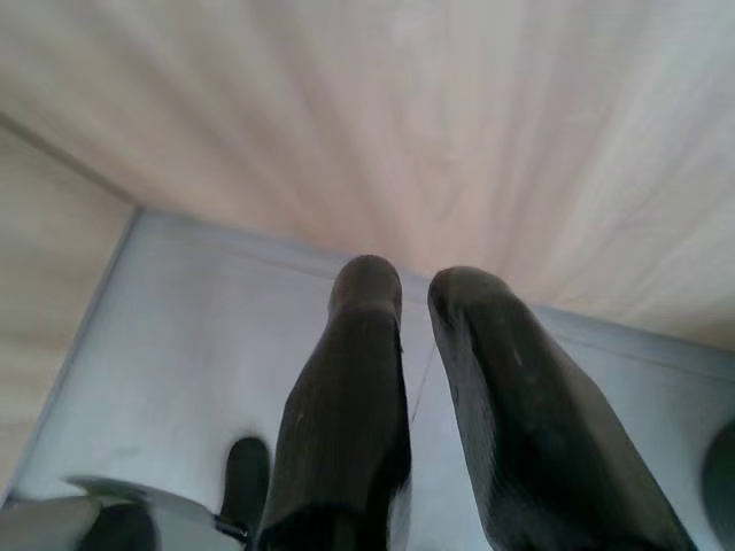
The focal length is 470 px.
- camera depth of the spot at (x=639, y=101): 7.5in.
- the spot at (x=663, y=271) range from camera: 14.6in.
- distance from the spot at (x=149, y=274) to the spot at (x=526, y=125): 28.2in.
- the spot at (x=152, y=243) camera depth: 31.4in.
